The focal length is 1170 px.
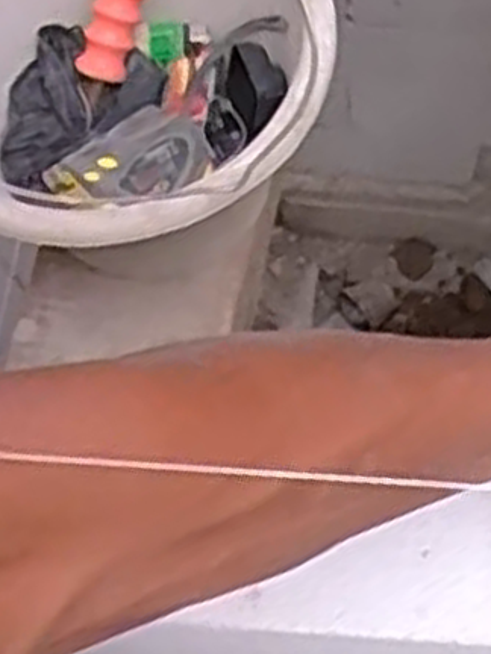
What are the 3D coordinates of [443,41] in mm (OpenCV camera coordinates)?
(387, -559, 2244)

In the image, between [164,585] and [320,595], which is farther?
[320,595]

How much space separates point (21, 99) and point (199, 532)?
1.734ft

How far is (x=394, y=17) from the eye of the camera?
83.57 inches

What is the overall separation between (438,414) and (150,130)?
446 millimetres

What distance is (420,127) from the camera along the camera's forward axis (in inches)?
98.42

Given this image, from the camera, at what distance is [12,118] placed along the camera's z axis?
0.78m

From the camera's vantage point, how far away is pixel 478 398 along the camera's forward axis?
36.4 cm

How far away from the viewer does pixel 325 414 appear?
0.34 meters

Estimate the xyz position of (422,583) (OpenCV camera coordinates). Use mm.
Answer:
(72, 104, 473)

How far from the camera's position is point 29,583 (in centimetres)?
30.3

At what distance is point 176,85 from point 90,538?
53.5 centimetres

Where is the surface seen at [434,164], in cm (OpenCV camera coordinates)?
(42.7, -36.9, 260.7)

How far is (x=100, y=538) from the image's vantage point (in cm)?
30.6

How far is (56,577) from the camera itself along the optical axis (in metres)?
0.31

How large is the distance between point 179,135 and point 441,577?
1.286 feet

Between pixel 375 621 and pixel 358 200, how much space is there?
2341 millimetres

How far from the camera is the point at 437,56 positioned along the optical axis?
2.29 m

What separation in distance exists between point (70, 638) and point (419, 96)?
219.5 cm
